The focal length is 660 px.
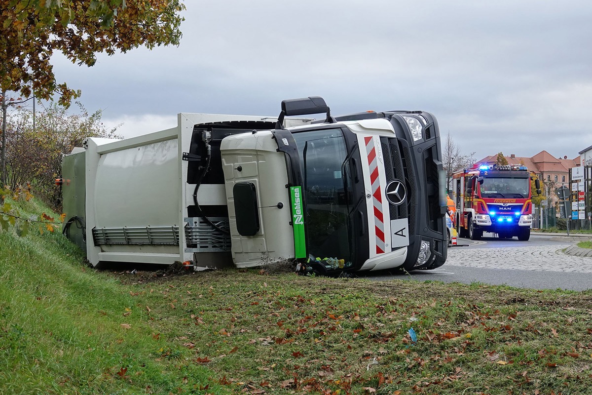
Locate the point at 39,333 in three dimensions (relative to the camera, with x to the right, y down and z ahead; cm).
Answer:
(-182, 96, 467)

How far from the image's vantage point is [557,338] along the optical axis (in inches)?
177

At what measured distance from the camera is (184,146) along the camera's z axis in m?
9.64

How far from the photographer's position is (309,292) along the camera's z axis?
7.11 metres

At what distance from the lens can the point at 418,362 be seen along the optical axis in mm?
4543

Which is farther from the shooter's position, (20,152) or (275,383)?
(20,152)

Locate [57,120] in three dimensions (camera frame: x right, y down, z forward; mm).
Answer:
(-9600, -3107, 26578)

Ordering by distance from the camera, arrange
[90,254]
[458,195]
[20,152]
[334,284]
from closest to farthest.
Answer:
[334,284], [90,254], [20,152], [458,195]

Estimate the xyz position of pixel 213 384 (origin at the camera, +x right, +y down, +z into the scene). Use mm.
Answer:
(-594, 1347, 4750)

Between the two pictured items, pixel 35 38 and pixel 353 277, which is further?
pixel 353 277

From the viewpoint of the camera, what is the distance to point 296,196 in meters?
8.95

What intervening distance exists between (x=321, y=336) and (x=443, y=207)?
4.88 metres

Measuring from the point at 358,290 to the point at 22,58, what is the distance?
479cm

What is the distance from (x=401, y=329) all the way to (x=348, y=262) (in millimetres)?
4058

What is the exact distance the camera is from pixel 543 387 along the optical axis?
150 inches

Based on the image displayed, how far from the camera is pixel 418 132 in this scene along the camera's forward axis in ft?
32.6

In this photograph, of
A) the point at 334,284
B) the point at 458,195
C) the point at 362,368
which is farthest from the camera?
the point at 458,195

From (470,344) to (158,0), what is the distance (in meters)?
7.10

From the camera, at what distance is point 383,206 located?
30.4ft

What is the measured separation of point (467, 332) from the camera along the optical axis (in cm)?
491

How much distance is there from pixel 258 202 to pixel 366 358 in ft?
14.8

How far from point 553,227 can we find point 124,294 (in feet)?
130

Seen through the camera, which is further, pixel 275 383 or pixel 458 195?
pixel 458 195
